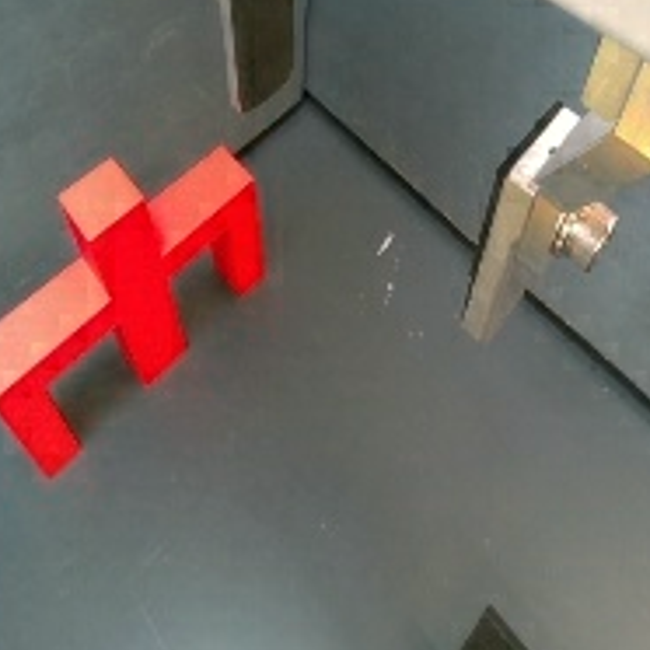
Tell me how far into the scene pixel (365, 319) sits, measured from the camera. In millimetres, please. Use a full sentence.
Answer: Relative to the camera, pixel (365, 319) sits at a depth of 350 mm.
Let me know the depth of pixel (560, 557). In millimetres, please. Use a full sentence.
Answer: Relative to the camera, pixel (560, 557) sits at a depth of 285 mm.
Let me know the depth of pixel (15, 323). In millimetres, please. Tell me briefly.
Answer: By my estimate, pixel (15, 323) is 268 mm from the camera.
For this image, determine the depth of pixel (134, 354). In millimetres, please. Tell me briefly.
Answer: In camera coordinates, pixel (134, 354) has a depth of 307 mm.
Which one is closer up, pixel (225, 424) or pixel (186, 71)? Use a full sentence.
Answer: Of pixel (186, 71) and pixel (225, 424), the one nearer the lens is pixel (225, 424).
